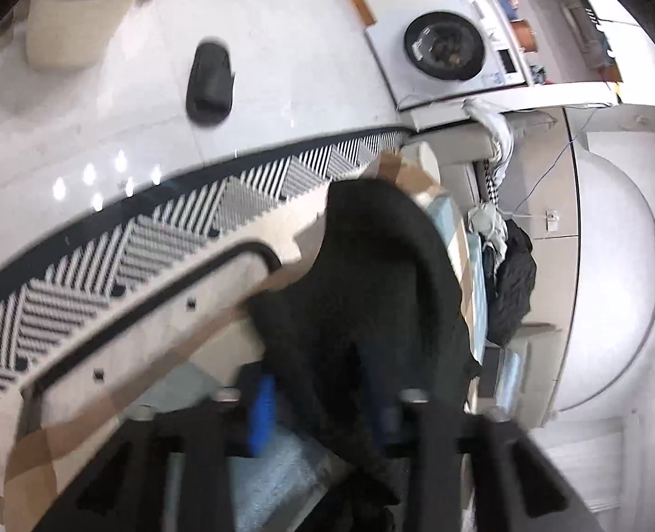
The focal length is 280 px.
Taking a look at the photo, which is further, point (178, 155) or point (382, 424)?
point (178, 155)

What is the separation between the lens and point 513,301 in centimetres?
172.1

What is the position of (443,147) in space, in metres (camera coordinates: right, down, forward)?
(0.681, -0.693, 1.455)

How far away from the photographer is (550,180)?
1805mm

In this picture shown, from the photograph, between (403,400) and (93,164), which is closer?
(403,400)

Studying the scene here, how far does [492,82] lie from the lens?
4.184 ft

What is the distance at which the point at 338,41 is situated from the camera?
1355mm

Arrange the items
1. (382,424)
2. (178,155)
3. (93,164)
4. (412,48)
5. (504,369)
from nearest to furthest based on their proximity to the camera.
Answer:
(382,424) → (93,164) → (178,155) → (412,48) → (504,369)

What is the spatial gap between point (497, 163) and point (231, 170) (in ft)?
5.254

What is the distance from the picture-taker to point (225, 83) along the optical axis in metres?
0.689

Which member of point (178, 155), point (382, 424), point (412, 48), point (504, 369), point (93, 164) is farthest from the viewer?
point (504, 369)

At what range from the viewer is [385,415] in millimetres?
71

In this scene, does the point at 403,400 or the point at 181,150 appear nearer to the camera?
the point at 403,400

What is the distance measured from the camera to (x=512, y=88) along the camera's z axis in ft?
4.095

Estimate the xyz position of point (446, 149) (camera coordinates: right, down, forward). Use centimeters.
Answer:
(69.6, -67.9, 145.2)

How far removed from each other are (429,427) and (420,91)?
2004 mm

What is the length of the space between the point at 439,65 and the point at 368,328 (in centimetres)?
193.6

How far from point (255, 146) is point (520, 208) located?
2293mm

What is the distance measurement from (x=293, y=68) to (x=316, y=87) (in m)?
0.159

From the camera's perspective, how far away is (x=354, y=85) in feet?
4.699

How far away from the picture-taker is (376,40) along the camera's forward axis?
1.492 meters

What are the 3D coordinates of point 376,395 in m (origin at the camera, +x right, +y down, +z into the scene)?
(0.015, 0.039, 0.080)

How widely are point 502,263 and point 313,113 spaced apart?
5.009 feet
